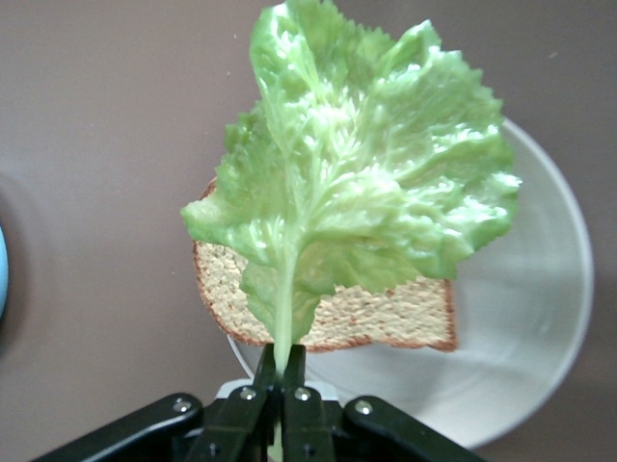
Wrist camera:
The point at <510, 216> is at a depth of 12.6 cm.
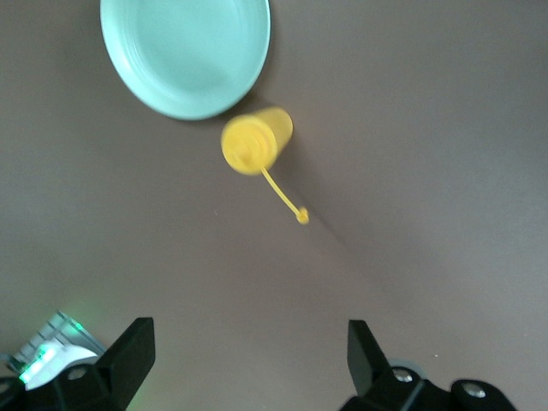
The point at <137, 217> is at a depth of 48.7 cm.
